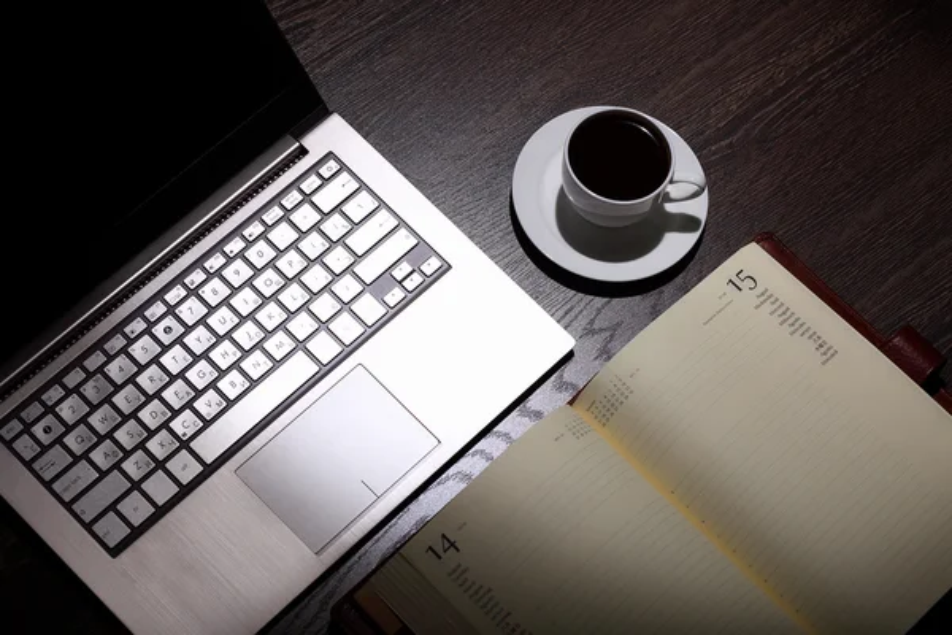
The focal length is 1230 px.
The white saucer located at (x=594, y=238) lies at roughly 81.8 centimeters from the camera.
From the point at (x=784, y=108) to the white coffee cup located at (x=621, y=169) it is 15.0 centimeters.
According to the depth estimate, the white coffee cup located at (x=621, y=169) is 78.9 centimeters from the camera.
